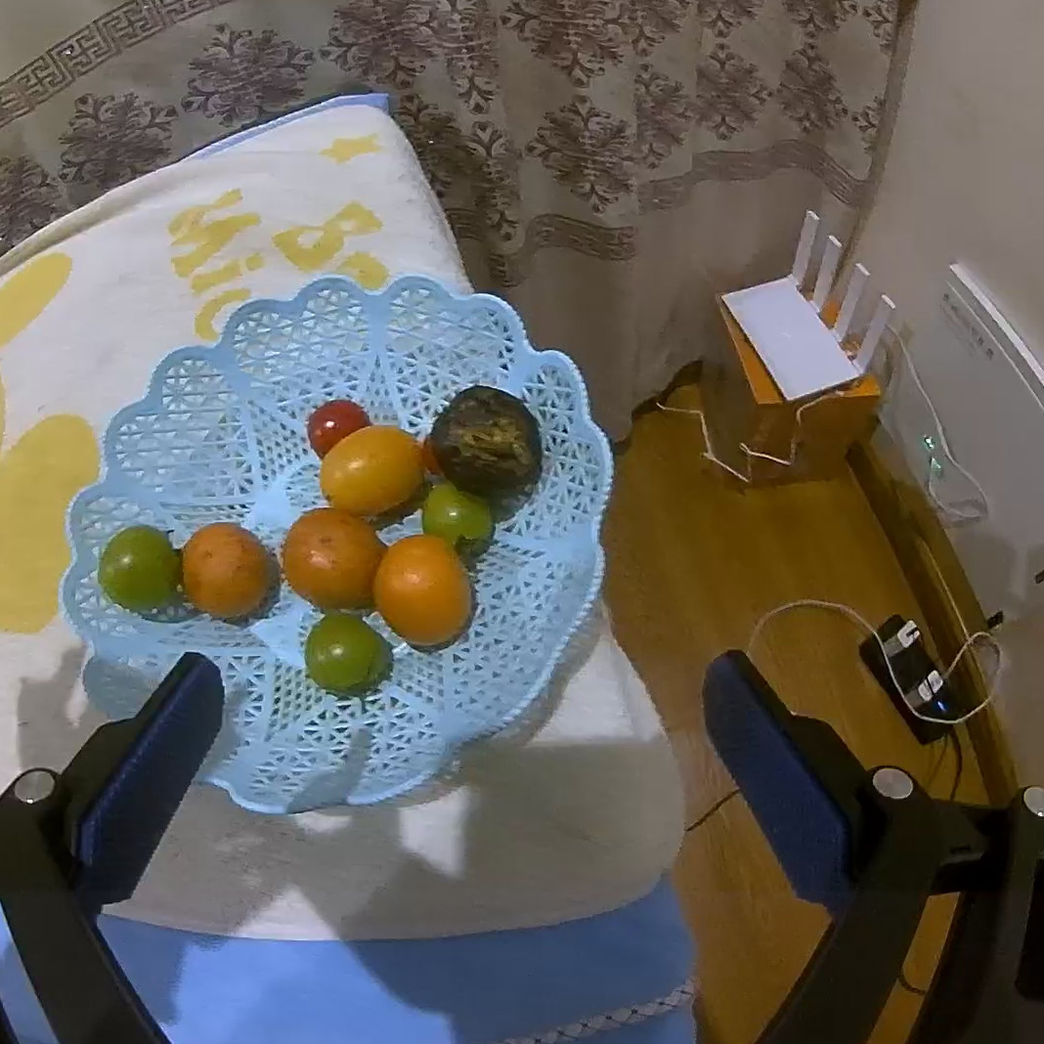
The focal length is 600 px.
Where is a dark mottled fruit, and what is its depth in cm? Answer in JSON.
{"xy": [483, 435], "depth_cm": 20.8}
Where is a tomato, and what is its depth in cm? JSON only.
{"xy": [336, 417], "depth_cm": 25.5}
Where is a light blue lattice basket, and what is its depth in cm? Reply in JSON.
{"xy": [211, 444], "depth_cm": 26.4}
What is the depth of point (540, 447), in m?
0.216
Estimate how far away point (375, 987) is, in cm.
16.3
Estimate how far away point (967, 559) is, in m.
0.664
